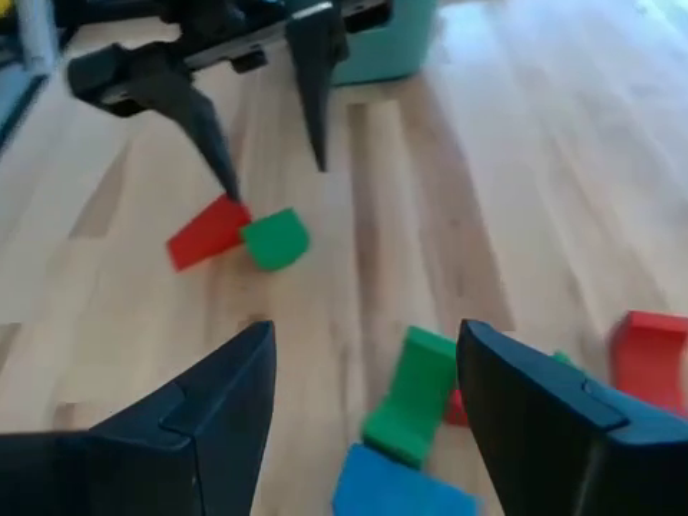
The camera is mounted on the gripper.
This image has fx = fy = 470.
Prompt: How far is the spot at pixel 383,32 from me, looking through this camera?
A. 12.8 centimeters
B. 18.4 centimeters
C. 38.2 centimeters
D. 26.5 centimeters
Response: C.

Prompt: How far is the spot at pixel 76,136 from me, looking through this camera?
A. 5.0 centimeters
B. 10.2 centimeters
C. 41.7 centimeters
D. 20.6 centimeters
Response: C.

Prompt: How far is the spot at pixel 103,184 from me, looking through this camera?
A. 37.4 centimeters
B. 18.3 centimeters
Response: A.

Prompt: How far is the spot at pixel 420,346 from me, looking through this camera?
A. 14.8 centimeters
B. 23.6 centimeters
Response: B.

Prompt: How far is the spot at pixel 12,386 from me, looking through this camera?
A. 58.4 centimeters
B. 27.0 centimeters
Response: B.

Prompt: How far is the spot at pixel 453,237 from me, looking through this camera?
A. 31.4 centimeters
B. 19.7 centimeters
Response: A.

